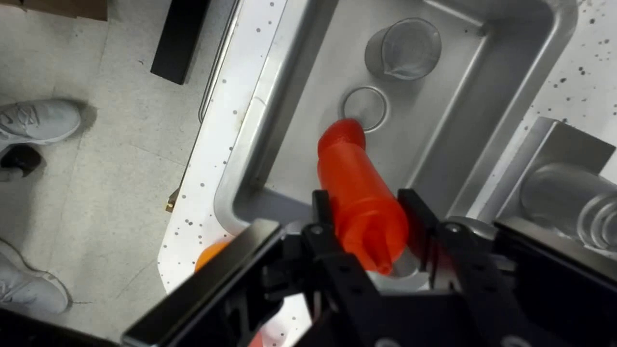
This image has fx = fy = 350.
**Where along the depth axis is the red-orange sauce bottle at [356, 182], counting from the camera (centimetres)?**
Around 16.2 centimetres.

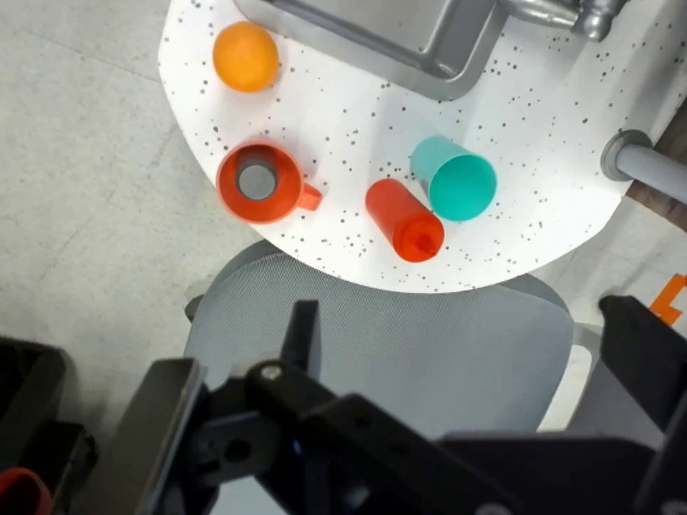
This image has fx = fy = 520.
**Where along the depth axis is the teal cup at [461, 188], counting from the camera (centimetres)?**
Around 34.3 centimetres.

